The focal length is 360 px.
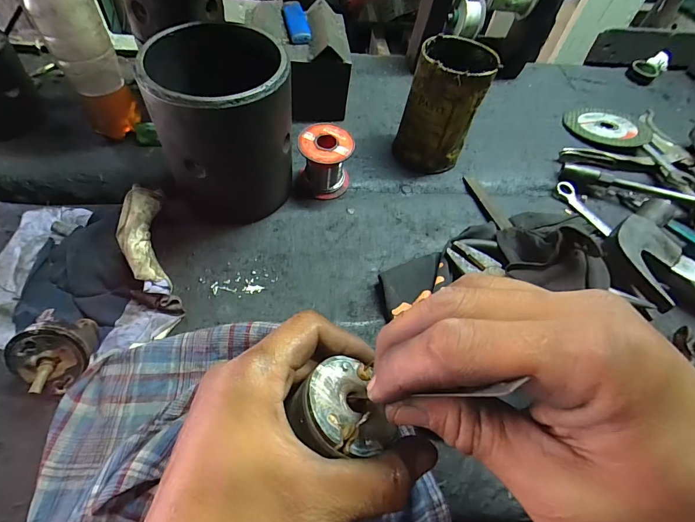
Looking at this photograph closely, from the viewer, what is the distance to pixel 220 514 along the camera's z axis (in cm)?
13.8

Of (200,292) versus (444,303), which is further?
(200,292)

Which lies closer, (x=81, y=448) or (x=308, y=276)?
(x=81, y=448)

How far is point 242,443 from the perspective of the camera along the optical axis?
14.7cm

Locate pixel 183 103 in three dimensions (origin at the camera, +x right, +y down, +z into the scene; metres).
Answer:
(-0.108, -0.103, 0.225)

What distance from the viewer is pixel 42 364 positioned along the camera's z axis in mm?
230

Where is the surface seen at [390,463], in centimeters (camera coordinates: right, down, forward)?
(1.8, 8.6, 15.8)

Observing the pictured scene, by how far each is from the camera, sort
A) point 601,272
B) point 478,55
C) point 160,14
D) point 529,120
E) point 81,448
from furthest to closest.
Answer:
point 529,120 > point 478,55 > point 160,14 > point 601,272 > point 81,448

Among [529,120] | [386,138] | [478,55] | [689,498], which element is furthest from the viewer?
[529,120]

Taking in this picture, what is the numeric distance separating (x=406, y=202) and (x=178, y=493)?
0.310 metres

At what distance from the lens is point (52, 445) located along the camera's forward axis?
0.711ft

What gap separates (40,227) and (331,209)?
265mm

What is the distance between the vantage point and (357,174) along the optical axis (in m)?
0.390

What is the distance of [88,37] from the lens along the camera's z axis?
11.91 inches

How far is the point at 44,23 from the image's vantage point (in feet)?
0.910

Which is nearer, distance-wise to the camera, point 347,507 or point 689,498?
point 689,498

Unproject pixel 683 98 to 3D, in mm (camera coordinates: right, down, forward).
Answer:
(531, -259, 593)

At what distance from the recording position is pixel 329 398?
0.172 m

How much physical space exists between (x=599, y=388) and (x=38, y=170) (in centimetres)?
46.8

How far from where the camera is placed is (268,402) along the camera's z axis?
158 millimetres

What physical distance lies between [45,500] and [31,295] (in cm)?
15.3

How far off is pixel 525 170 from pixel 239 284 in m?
0.348

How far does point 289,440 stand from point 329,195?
25.8 cm
